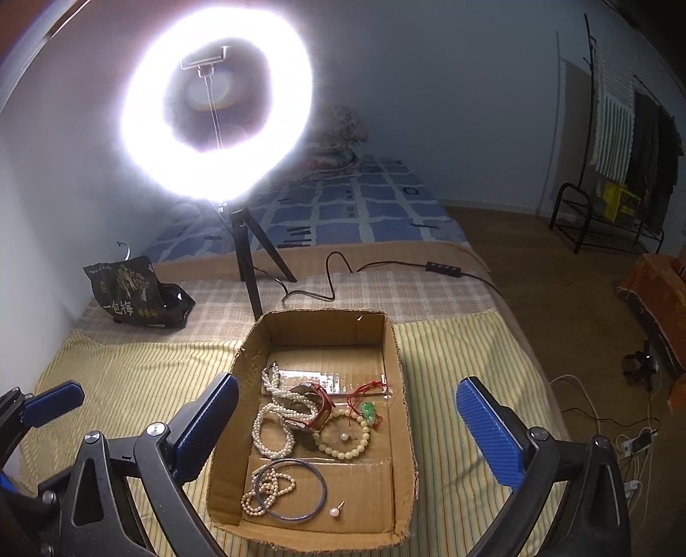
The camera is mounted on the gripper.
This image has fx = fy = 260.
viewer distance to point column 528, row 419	245 mm
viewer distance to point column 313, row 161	991 mm
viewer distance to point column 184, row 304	416 mm
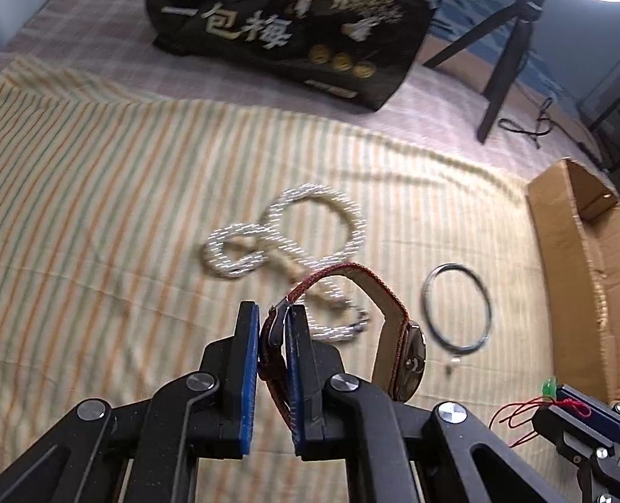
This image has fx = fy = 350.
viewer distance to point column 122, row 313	173 mm
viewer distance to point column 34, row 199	173 mm
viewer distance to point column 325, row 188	245 mm
